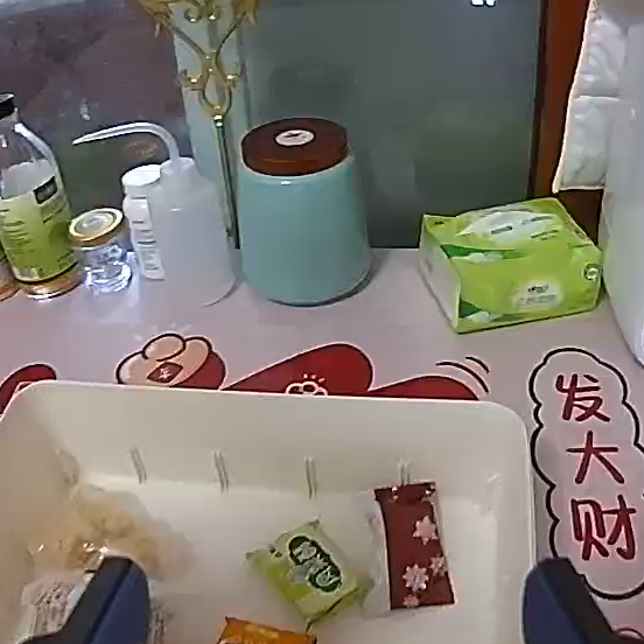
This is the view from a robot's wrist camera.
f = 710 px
### To describe the green packet near (303, 560) compared to the teal canister in real life, which word is inaccurate, smaller or bigger?
Options: bigger | smaller
bigger

### If the teal canister were laid flat and centered on top of the green packet near (303, 560), would it overhang the edges?
Options: yes | no
yes

### Discarding the one that sits higher in the picture, which of the green packet near (303, 560) or the teal canister is kept?
Options: the green packet | the teal canister
the green packet

